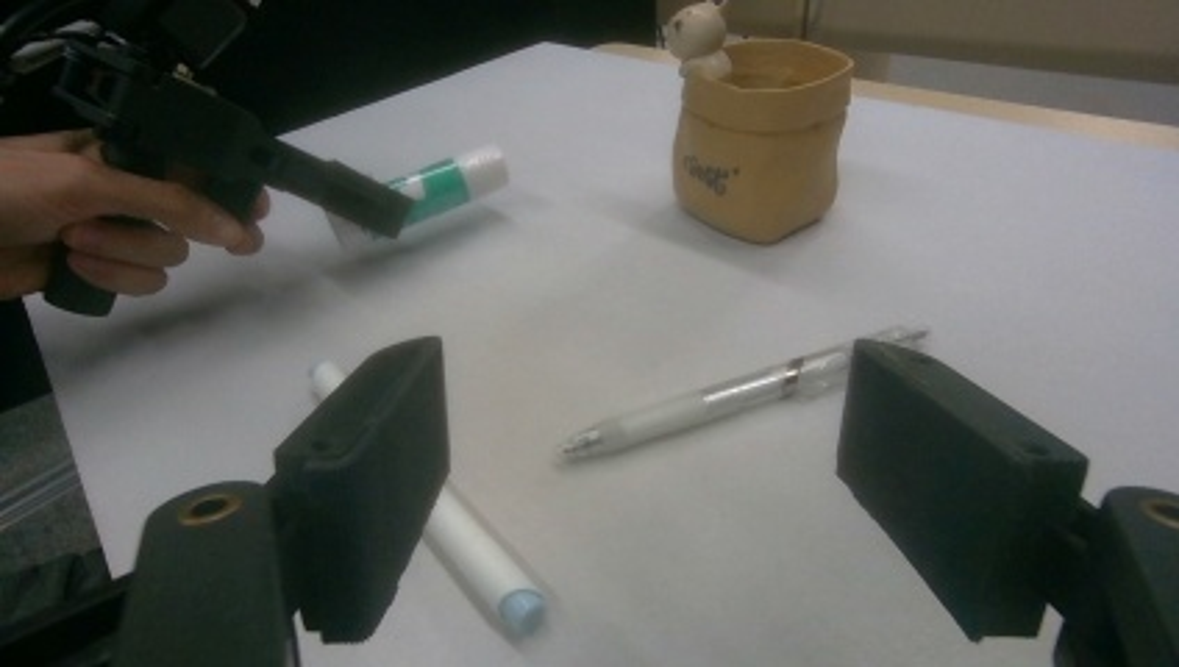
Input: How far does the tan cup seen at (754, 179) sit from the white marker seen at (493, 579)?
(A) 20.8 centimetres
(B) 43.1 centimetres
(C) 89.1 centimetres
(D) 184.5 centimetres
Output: (A)
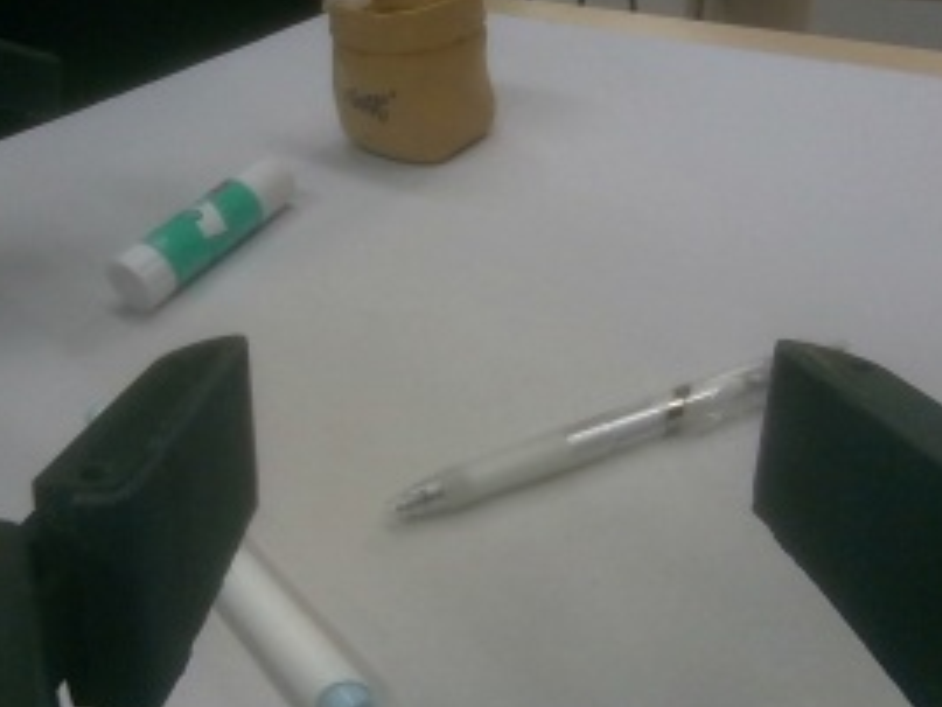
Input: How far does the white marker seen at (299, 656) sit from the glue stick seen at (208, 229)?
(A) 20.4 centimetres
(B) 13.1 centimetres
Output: (A)
